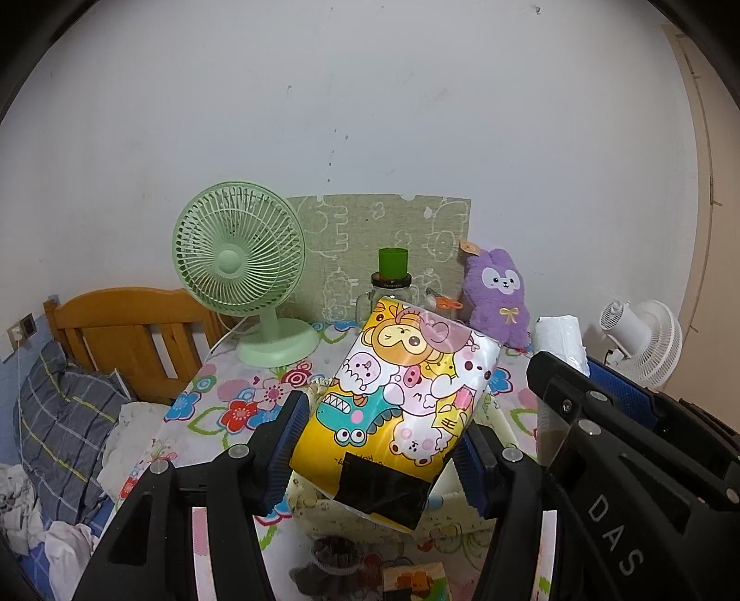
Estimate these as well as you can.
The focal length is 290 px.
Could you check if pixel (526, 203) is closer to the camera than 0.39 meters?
nope

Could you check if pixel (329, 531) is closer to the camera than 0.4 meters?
yep

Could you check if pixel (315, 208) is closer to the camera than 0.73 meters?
yep

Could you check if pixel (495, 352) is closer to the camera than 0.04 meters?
nope

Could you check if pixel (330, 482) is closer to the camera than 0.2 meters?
yep

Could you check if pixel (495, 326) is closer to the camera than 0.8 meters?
yep

